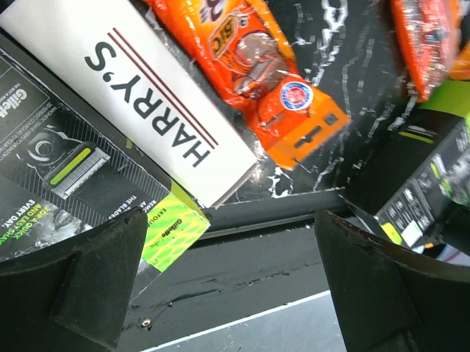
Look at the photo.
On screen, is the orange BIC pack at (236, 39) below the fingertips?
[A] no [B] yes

A

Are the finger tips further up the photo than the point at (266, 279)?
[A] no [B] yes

B

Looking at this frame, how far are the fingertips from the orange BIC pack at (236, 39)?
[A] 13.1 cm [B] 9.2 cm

A

